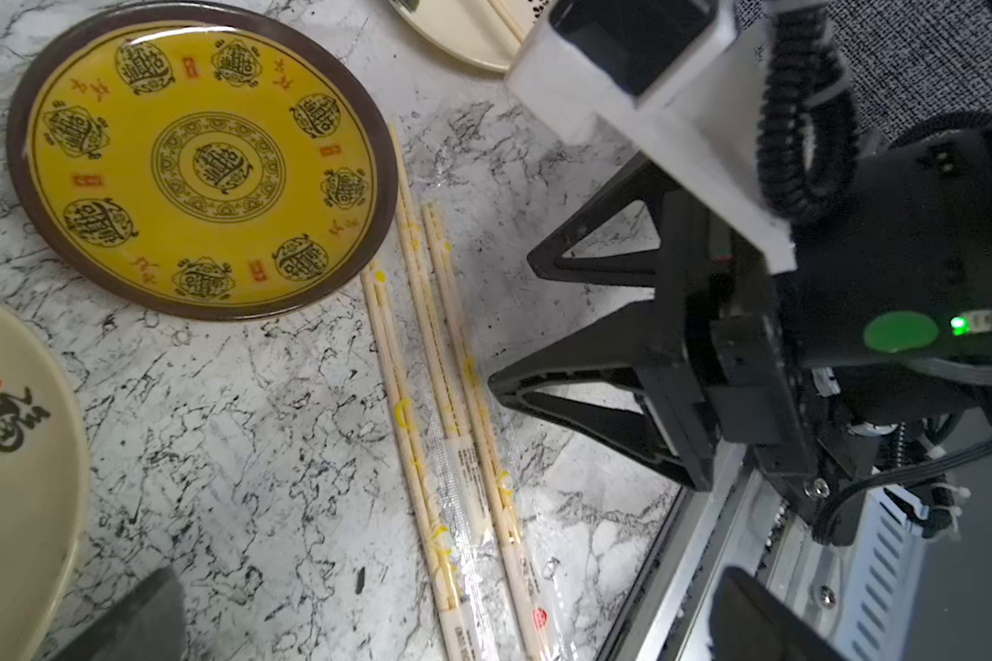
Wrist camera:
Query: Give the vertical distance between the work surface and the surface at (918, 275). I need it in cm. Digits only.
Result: 14.5
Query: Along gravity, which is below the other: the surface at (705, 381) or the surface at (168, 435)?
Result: surface at (168, 435)
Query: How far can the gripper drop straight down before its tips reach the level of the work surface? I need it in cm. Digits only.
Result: 11.0
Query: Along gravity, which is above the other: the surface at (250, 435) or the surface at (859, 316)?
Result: surface at (859, 316)
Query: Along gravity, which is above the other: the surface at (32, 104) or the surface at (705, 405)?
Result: surface at (705, 405)
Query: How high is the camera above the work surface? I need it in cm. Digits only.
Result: 21.0
